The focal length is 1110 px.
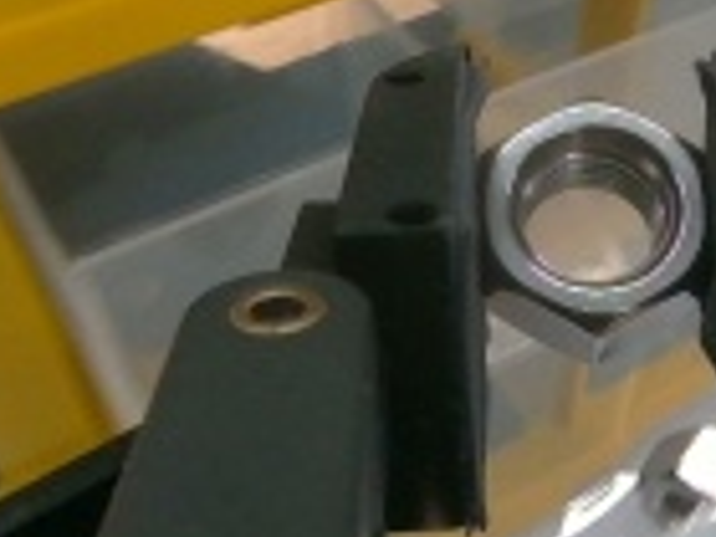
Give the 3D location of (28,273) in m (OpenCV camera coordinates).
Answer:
(-0.046, 0.001, 0.168)

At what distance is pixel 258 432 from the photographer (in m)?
0.069

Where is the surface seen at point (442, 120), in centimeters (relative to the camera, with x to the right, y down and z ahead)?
(0.8, -1.4, 10.3)

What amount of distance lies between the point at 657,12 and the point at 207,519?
0.553 ft

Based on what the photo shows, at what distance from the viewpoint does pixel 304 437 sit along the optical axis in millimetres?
68

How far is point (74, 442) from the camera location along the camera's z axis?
20.1cm

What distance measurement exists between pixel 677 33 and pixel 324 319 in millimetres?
116

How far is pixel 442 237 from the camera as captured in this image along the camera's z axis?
0.283ft

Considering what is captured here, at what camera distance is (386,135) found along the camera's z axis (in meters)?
0.102

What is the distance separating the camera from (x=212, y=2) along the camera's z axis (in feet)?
0.511

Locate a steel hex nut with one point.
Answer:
(600, 212)

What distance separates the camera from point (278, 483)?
0.211ft

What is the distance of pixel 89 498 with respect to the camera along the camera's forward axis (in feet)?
0.259
